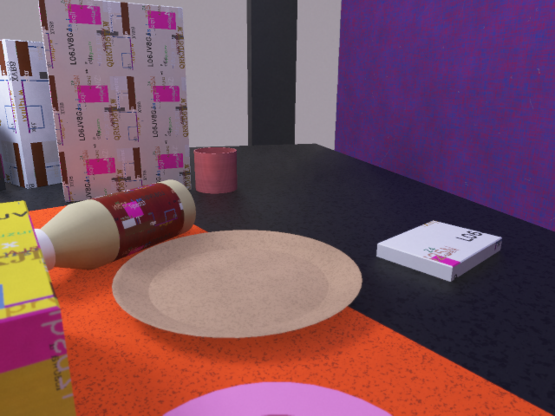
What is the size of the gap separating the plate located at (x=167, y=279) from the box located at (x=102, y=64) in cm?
21.5
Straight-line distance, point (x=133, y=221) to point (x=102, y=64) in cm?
25.8
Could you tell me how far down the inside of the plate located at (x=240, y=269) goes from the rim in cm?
0.9
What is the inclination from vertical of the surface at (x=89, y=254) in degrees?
15
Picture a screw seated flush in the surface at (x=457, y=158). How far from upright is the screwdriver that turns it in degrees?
90
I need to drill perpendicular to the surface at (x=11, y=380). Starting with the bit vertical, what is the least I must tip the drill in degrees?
90
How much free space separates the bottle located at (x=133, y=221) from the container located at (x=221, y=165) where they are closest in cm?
15.2
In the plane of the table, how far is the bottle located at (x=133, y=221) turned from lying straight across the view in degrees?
59
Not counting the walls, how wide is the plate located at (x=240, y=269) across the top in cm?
16.4
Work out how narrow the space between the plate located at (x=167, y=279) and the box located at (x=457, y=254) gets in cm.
4.1
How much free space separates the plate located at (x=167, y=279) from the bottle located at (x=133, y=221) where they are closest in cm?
0.8
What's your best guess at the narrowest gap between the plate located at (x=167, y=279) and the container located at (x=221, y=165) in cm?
19.1
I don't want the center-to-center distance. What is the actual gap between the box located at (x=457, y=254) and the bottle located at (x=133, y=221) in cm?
16.1
